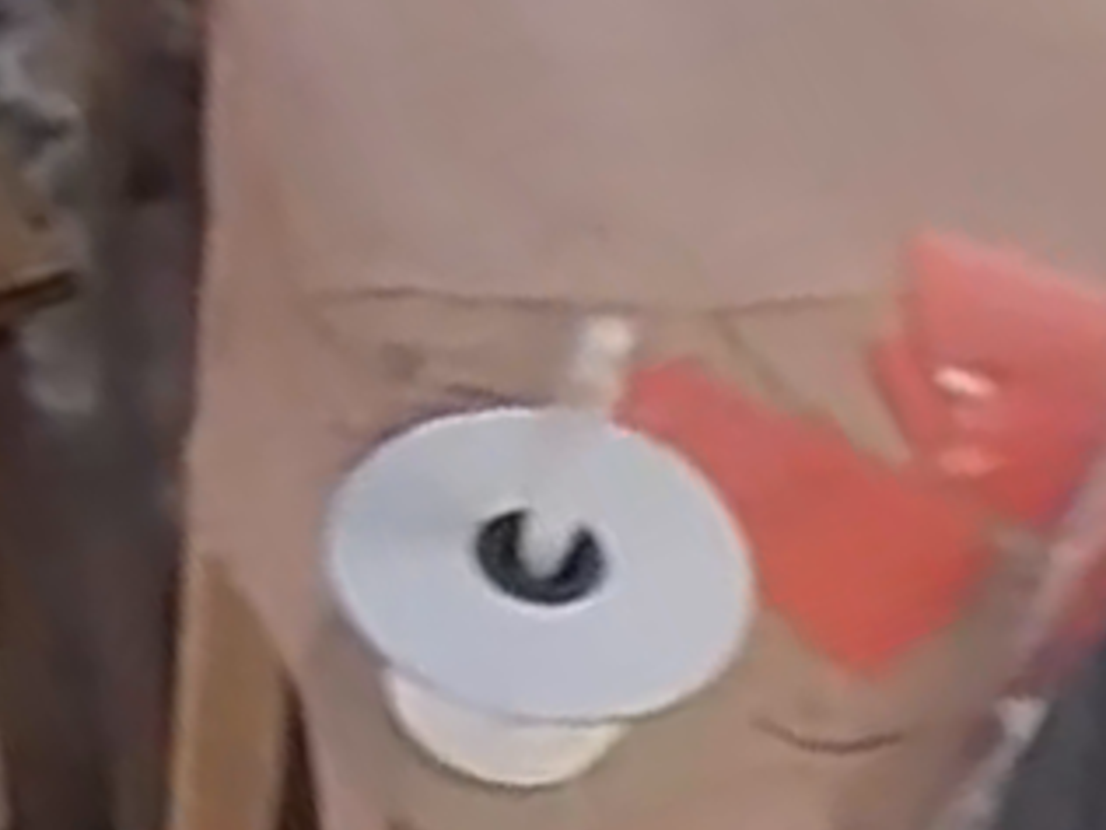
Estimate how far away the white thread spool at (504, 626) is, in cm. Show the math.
Opposite edges: (329, 585), (754, 585)
Physical size ≈ 9.6 cm
Size in pixels = 754 - 329 = 425 px
Focal length ≈ 2710 px
Distance from the camera = focal length * physical size / size in pixels = 2710 * 9.6 / 425 = 61.2 cm
